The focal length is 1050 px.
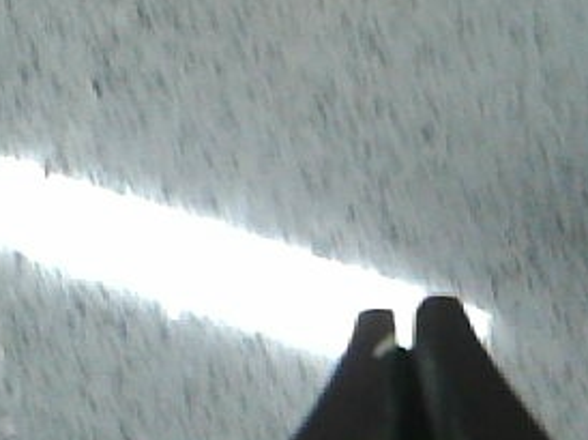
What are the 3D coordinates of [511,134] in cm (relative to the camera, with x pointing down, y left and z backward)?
(-2.3, -5.9, -28.2)

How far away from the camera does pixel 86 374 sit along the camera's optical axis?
1.040 feet

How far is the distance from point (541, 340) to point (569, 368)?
0.40 inches

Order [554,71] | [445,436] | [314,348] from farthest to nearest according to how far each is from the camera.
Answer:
[314,348], [554,71], [445,436]

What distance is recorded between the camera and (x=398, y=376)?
3.85 inches

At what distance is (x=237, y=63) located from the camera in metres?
0.301

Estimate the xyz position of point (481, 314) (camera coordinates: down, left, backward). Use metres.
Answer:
(0.026, -0.051, -0.287)

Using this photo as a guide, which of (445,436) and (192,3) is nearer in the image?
(445,436)

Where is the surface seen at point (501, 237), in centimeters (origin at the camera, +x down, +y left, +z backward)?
(0.5, -5.6, -28.4)

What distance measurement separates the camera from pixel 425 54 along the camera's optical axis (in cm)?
28.7

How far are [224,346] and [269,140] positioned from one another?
0.059m

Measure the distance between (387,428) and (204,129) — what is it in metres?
0.222

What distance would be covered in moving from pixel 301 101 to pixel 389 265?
0.170ft

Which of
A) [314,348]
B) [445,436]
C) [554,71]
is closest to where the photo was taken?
[445,436]

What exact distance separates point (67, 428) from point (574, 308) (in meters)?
0.147

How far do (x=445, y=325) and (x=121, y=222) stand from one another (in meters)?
0.215

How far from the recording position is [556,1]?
277mm

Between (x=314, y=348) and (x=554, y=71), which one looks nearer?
(x=554, y=71)

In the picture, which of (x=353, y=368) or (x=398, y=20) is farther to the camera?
(x=398, y=20)

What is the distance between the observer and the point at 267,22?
0.298 metres

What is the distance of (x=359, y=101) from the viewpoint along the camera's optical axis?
292 mm

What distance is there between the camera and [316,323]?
0.299 meters

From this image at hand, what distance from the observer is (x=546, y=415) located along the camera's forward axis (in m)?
0.284
